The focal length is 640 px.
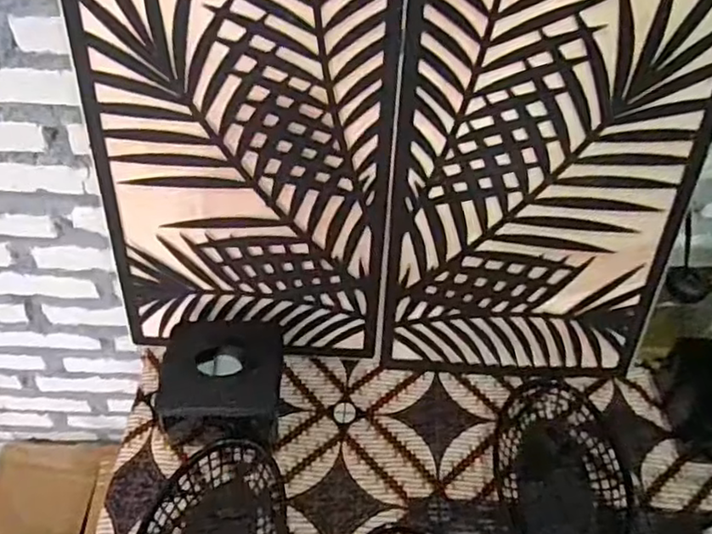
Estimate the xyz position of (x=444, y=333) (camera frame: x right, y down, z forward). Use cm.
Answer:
(10.5, 7.7, 78.6)

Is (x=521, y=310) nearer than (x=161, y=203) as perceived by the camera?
No

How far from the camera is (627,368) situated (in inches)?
31.73

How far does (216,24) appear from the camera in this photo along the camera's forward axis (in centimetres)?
55.4

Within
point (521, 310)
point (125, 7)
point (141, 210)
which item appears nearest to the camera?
point (125, 7)

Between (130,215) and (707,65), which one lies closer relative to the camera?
(707,65)

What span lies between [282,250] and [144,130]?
195 millimetres

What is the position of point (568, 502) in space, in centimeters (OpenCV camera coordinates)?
(22.0, 24.2, 70.3)

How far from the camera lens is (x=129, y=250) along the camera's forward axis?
2.341 feet

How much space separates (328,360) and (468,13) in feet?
1.464

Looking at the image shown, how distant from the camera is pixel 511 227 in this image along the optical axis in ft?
2.274

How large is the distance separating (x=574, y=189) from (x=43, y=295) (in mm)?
763

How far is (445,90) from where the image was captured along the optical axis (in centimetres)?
59.3

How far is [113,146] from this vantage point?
2.079 ft

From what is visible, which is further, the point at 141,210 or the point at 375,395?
the point at 375,395

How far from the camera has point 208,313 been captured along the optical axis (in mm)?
769

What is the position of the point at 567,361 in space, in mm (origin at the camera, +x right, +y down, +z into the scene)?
(254, 111, 800)

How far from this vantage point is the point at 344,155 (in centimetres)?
63.1

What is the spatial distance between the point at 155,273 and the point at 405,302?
29.1 centimetres

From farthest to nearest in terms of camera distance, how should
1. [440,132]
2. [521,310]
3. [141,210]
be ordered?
1. [521,310]
2. [141,210]
3. [440,132]

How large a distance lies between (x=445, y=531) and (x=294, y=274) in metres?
0.308

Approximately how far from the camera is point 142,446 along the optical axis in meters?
0.729

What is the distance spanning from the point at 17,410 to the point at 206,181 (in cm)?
82.8
